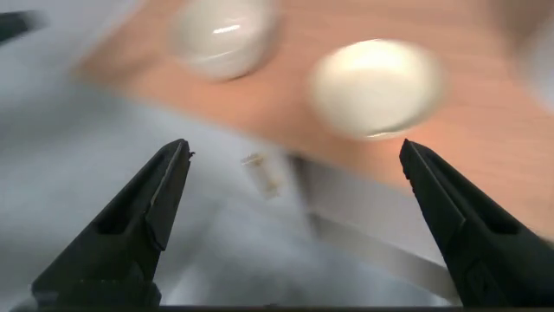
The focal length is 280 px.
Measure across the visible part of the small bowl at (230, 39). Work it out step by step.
Real span ≈ 14.3 cm
Edges: (172, 39), (271, 39)
Apparent span = 271 - 172 = 99 px
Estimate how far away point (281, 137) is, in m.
0.362
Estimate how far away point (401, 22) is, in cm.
42.4
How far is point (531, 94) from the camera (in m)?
0.302
